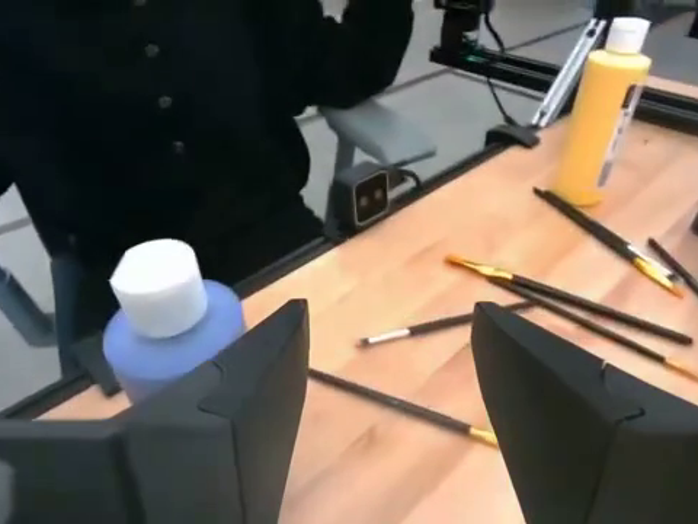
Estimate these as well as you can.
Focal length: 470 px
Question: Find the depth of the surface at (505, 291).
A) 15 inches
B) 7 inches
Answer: A) 15 inches

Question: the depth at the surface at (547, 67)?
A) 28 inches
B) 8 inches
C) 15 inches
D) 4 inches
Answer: A) 28 inches

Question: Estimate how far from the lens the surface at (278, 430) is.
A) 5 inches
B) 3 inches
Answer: B) 3 inches

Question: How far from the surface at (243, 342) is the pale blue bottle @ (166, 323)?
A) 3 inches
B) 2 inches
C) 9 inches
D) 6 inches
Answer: A) 3 inches

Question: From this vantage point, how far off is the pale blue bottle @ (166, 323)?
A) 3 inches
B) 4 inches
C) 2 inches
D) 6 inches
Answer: D) 6 inches

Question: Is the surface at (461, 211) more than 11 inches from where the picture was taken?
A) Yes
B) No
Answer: A) Yes

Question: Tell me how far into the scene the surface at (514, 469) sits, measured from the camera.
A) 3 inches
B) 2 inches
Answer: A) 3 inches

